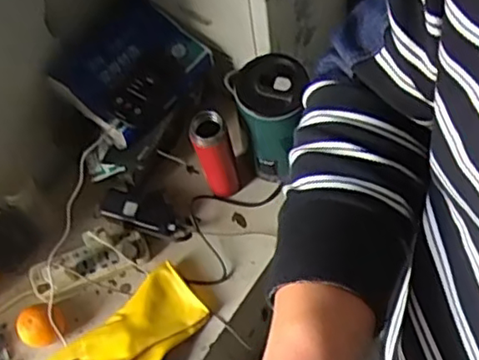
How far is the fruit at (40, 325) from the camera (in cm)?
91.1
